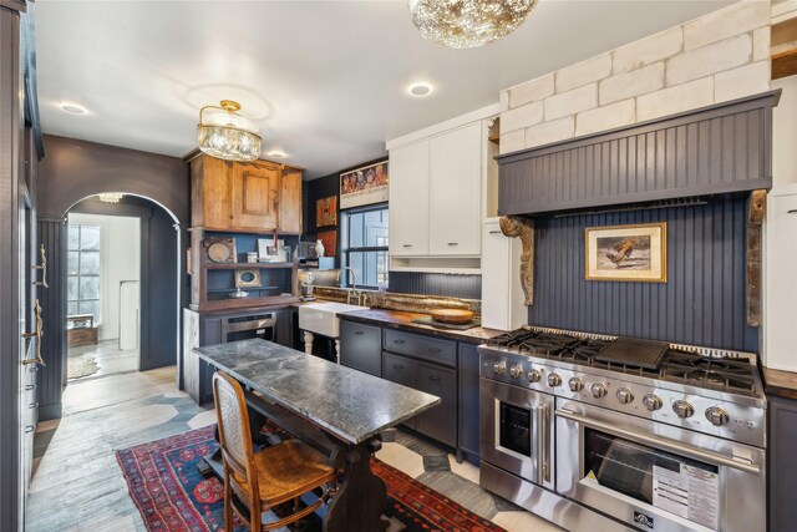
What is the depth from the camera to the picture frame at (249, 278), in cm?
436.7
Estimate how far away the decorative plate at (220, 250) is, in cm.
399.4
